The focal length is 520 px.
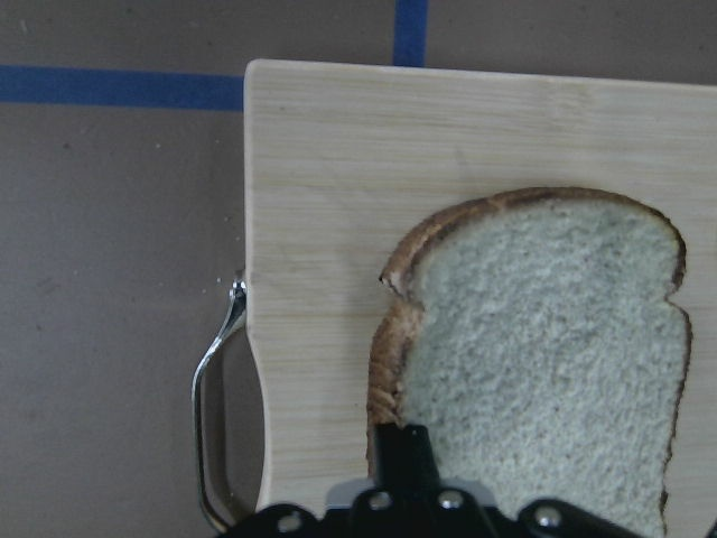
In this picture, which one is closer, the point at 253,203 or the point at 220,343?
the point at 253,203

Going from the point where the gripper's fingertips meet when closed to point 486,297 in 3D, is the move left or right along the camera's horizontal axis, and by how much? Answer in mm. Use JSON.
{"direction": "right", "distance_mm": 26}

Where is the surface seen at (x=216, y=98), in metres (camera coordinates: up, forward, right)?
(0.051, 0.155, -0.043)

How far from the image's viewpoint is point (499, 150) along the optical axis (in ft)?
0.52

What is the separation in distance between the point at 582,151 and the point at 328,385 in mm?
109

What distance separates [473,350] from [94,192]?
0.405ft

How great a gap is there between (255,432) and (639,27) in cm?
18.7

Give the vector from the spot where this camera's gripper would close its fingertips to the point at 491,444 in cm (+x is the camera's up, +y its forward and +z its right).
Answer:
(0.3, 0.1, 2.9)

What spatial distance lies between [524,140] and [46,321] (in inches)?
6.28

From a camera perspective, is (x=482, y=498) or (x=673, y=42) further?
(x=673, y=42)

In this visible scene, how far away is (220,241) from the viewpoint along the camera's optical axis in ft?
0.55

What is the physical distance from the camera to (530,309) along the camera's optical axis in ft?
0.52

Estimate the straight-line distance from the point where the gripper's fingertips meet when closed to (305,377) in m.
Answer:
0.04

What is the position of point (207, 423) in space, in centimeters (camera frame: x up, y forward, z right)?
(-5.3, 18.0, -5.3)

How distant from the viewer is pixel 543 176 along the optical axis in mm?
162

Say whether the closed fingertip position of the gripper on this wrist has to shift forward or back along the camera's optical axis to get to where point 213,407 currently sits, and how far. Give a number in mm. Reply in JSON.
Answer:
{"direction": "forward", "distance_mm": 19}

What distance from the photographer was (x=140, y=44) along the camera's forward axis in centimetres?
14.9

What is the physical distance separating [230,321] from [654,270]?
0.14 metres

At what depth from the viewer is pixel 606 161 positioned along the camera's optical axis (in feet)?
0.54

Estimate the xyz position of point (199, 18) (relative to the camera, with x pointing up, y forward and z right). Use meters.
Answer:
(0.072, 0.149, -0.046)

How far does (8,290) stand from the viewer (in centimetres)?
16.0

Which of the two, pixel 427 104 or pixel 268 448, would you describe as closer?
pixel 427 104

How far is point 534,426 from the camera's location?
0.535ft

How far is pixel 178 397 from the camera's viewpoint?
17.7 centimetres

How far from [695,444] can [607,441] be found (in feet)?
0.18
